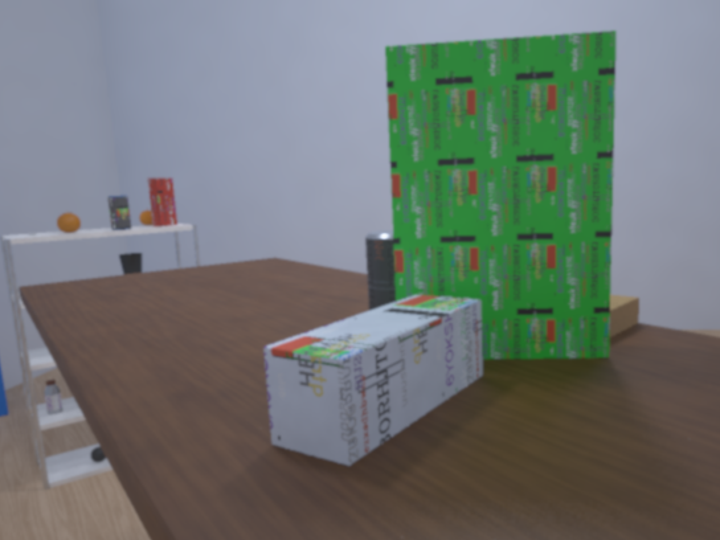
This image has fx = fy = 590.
- Estimate the distance from the camera to the point at <606, 336>. (in centimeters) Leave out the unit.
= 55.4
- Estimate the distance from the camera to the box at <371, 375>. (in centimeters) Leave out the unit.
= 38.7
- Estimate the distance from the camera to the point at <538, 289>. (in centimeters) Leave out the unit.
= 55.8
- Estimate the distance from the camera to the point at <408, 60>. (in centimeters) Leave out the unit.
= 54.7
